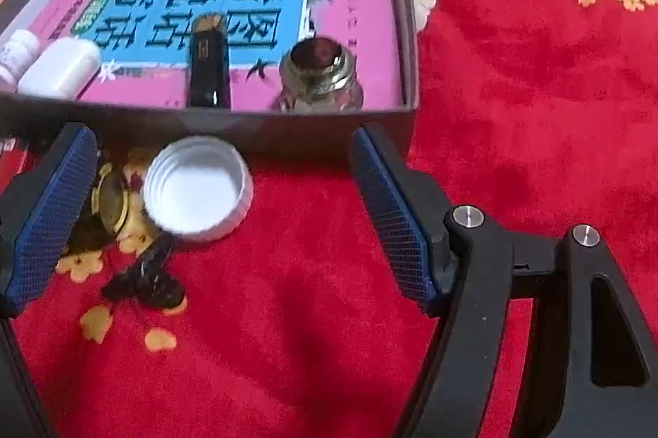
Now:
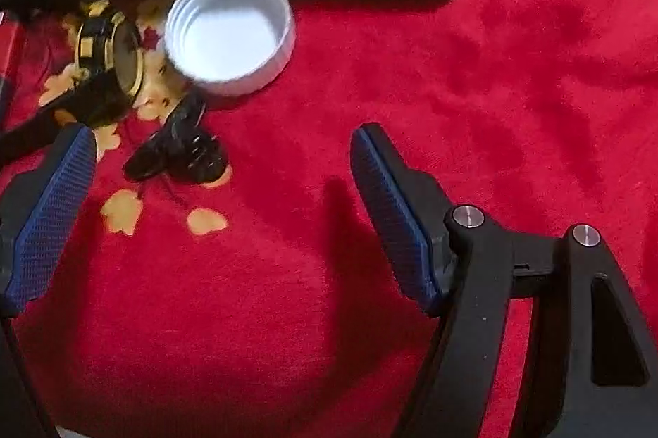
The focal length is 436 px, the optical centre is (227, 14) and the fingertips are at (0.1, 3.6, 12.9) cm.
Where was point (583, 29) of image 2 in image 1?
[527, 191]
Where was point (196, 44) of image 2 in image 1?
[171, 196]
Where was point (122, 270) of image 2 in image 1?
[91, 369]
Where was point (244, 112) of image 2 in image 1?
[203, 256]
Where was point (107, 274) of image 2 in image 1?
[79, 371]
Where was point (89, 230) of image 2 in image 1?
[68, 335]
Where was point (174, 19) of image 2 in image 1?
[152, 174]
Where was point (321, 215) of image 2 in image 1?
[254, 346]
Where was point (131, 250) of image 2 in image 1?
[99, 354]
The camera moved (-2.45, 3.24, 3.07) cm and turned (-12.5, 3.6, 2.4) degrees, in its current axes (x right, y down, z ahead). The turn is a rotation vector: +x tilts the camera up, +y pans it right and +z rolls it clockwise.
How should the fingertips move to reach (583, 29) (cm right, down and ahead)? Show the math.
In image 1: (527, 191)
Lens distortion: too large to triangulate
Depth by eye ~ 14.0 cm
Right of the camera ~ 15.3 cm
Down from the camera ~ 0.6 cm
Offset = (right, down, depth) - fingertips = (15.3, 0.6, 14.0) - (0.1, 3.6, 12.9) = (15.2, -3.0, 1.1) cm
If I closed now, would that point be between the fingertips? no
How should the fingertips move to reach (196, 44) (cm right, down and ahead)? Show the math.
In image 1: (171, 196)
Lens distortion: too large to triangulate
Depth by eye ~ 17.7 cm
Right of the camera = (x - centre x) * depth / focal length = (196 - 227) * 17.7 / 436 = -1.3 cm
Down from the camera = (y - centre y) * depth / focal length = (44 - 14) * 17.7 / 436 = 1.2 cm
Offset = (right, down, depth) - fingertips = (-1.3, 1.2, 17.7) - (0.1, 3.6, 12.9) = (-1.4, -2.4, 4.8) cm
If I closed now, would that point be between the fingertips? no
